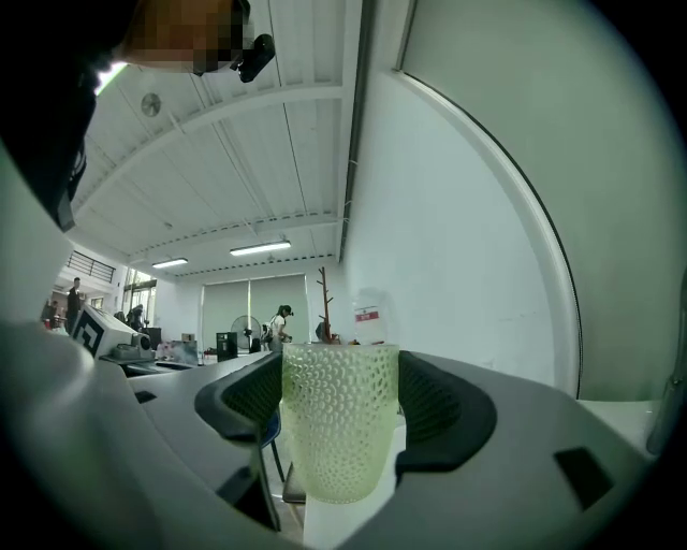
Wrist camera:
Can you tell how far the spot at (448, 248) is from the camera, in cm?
Around 51.7 centimetres
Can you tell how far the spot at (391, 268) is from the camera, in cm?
Around 109.2 centimetres
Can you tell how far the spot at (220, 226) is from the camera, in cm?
Around 239.9 centimetres
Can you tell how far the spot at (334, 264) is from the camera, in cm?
Around 450.9 centimetres
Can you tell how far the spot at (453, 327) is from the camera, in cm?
Around 50.7 centimetres
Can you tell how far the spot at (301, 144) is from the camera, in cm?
Around 145.4 centimetres
